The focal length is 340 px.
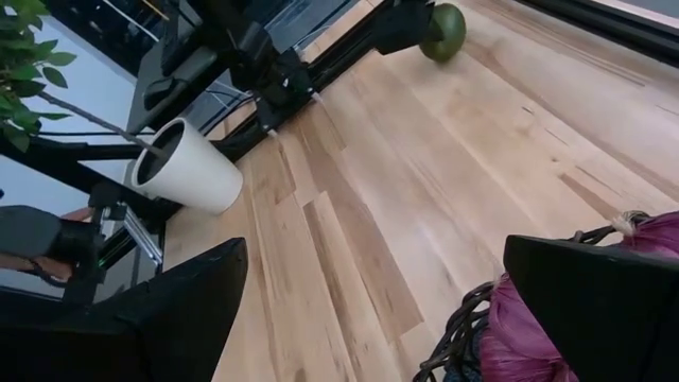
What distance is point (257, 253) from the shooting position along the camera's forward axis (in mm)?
506

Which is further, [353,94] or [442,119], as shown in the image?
[353,94]

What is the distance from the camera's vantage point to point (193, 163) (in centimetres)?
53.4

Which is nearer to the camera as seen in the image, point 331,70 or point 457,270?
point 457,270

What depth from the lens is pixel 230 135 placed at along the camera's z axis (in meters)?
0.699

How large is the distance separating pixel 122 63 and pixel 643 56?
392.0 centimetres

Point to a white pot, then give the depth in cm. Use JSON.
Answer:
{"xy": [187, 169], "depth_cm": 52.5}

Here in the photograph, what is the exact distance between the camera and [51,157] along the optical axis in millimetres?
557

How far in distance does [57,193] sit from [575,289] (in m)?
3.273

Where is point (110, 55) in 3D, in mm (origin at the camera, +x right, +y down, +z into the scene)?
(-2205, -1262, 3161)

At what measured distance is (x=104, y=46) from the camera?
10.234ft

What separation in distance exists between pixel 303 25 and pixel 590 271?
331.5 centimetres

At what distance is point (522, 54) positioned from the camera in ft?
1.365

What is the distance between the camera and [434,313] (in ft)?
1.057

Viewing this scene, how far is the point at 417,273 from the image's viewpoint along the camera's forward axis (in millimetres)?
352

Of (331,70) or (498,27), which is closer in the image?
(498,27)

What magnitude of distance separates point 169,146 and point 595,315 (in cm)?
61.5

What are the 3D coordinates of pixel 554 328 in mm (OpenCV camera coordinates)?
(53, 35, 86)
